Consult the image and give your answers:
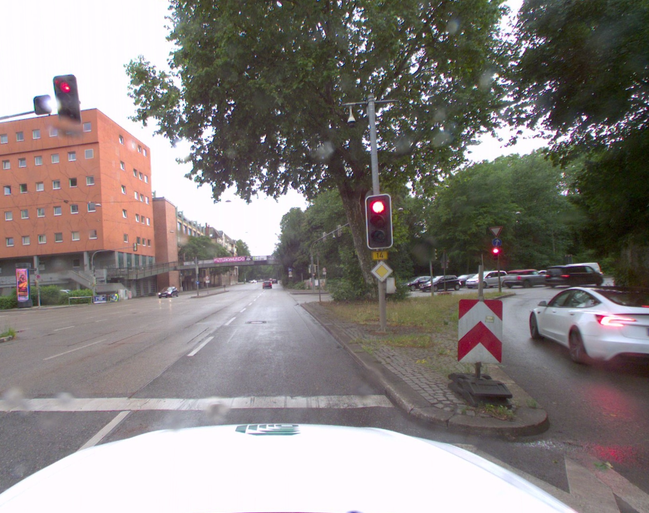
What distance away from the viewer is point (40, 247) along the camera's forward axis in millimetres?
51726

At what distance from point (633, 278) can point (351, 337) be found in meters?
18.4

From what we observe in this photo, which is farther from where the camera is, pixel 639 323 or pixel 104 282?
pixel 104 282

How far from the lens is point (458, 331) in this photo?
492cm

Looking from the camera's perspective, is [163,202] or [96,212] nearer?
[96,212]

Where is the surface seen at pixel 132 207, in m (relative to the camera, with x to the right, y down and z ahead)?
(-32.70, -8.31, 61.56)

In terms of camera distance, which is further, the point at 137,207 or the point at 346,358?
the point at 137,207

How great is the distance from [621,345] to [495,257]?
6407cm

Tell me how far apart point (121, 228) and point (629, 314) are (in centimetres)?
6273

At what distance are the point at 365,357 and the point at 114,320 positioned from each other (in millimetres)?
13739

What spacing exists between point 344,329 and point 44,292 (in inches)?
1728

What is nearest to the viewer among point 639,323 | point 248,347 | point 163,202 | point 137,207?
point 639,323

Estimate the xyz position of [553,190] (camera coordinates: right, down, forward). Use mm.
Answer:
(32052, -9178, 62642)

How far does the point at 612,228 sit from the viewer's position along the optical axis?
2268cm

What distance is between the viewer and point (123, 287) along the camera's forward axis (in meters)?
51.6

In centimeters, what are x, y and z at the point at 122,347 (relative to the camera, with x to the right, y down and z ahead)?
(-501, 221, 879)

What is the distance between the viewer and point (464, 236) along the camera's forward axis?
57.8 metres

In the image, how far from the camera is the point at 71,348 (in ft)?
28.4

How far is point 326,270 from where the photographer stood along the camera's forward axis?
178ft

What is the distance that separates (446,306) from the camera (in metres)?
17.8

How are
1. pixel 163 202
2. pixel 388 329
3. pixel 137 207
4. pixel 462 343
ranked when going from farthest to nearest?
pixel 163 202, pixel 137 207, pixel 388 329, pixel 462 343

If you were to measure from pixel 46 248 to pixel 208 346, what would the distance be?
190 ft

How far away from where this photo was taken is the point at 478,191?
5968cm
